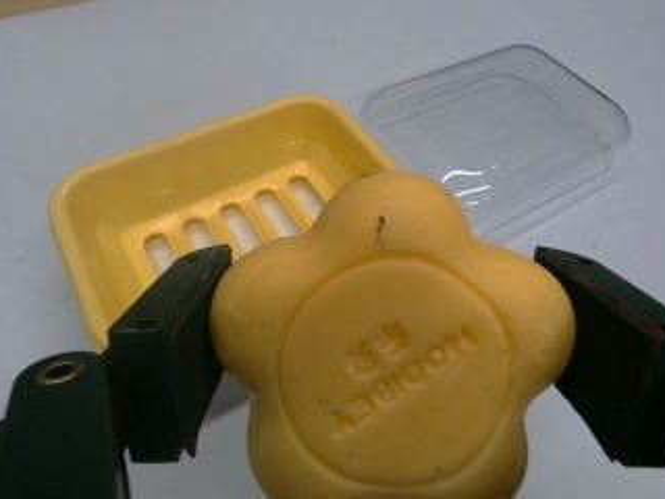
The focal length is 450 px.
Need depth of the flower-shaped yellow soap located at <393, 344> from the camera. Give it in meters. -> 0.067 m
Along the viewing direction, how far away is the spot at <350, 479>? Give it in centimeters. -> 6.6 cm
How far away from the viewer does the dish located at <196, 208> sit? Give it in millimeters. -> 203 mm
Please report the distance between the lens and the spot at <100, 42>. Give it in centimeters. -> 29.0 cm
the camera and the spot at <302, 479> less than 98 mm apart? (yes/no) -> yes
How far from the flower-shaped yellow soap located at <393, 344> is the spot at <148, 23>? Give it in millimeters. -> 319 mm
